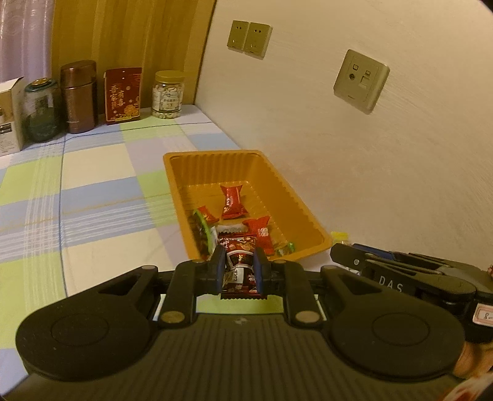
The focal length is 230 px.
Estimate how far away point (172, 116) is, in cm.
68.1
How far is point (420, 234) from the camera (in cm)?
28.7
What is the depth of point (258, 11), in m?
0.451
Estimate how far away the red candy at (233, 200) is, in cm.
41.7
